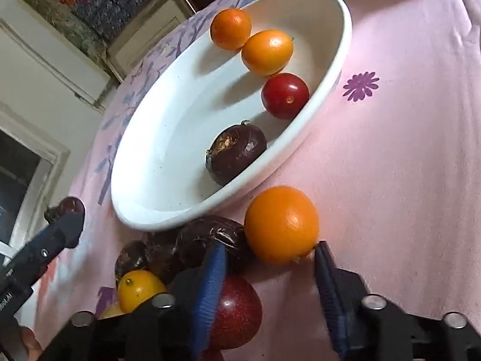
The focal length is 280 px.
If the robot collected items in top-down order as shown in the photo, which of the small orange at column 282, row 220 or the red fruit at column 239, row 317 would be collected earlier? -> the small orange
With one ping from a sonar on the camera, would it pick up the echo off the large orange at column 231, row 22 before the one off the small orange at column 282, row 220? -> no
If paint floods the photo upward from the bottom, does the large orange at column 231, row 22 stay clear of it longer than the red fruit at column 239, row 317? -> yes
